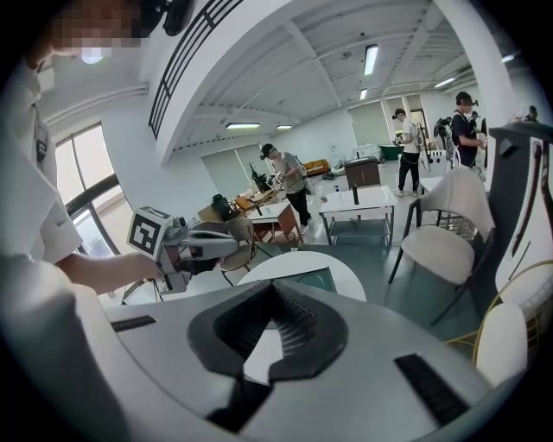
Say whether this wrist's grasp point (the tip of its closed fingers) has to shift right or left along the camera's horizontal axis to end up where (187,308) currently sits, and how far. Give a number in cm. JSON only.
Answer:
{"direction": "left", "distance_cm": 4.2}

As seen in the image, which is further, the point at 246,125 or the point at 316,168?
the point at 316,168

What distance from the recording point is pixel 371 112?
354.3cm

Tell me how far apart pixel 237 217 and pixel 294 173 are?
3.885 feet

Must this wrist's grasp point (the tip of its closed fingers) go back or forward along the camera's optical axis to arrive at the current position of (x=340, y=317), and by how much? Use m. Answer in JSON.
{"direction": "back", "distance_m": 0.053}

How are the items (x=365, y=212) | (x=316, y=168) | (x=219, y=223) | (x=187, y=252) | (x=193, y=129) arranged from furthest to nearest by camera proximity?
(x=316, y=168) > (x=193, y=129) > (x=219, y=223) > (x=365, y=212) > (x=187, y=252)

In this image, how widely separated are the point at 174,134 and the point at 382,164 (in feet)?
21.439

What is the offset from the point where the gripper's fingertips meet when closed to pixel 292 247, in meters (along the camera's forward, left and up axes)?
(1.498, -0.228, -0.321)

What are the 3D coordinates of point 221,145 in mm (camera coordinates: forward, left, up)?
(4304, 1994, 2711)

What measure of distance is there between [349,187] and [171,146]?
4365 mm

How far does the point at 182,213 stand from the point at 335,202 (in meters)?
3.815

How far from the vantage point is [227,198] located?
4.542 m

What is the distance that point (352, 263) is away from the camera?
3.775ft

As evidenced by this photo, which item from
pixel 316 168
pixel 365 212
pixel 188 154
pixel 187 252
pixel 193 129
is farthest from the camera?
pixel 316 168

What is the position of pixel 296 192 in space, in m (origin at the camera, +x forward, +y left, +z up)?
(2.211, -0.379, 0.446)

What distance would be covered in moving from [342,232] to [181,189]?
407.1 centimetres

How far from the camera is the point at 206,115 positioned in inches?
73.38

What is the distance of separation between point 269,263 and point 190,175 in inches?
162.42

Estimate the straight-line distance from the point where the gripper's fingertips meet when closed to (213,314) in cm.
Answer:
5.6

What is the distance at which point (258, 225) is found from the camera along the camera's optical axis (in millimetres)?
2095

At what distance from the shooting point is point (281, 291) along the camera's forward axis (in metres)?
0.093

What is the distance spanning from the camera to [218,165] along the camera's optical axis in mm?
4257

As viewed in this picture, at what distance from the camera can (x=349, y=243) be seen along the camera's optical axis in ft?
4.722

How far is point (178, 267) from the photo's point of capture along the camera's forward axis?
7.58 inches

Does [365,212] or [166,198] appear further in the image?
[166,198]

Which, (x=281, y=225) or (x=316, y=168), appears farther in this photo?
(x=316, y=168)

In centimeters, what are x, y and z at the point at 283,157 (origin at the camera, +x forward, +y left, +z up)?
(195.3, -14.2, 95.9)
